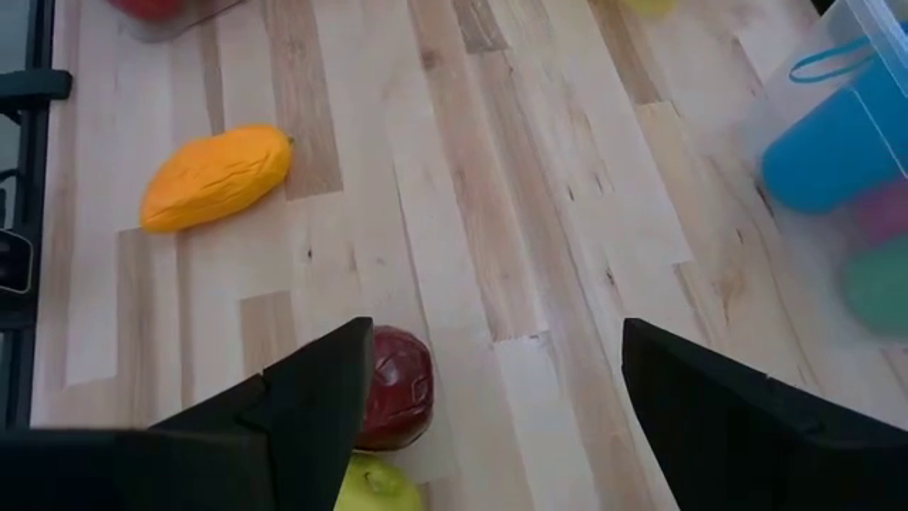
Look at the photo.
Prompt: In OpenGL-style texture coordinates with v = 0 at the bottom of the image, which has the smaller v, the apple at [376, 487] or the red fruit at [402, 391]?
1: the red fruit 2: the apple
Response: 2

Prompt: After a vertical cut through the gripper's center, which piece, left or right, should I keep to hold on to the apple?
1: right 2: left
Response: 2

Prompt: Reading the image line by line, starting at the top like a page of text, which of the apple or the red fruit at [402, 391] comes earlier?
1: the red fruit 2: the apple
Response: 1

